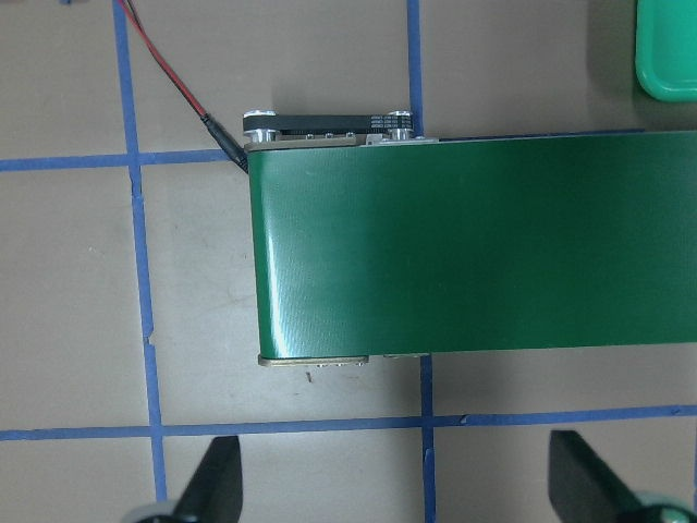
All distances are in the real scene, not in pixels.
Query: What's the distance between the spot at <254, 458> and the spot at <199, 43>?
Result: 14.1 inches
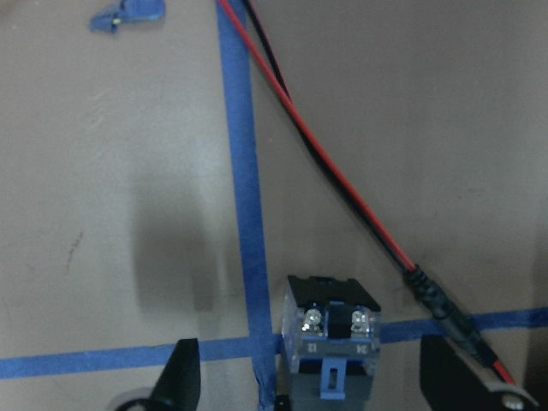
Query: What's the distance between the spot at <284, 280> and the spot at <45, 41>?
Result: 4.9 inches
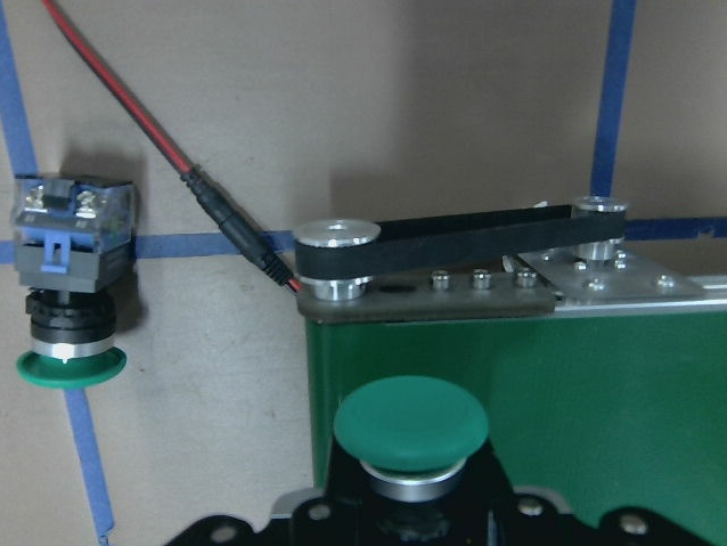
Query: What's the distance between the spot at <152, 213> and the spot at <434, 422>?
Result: 5.9 inches
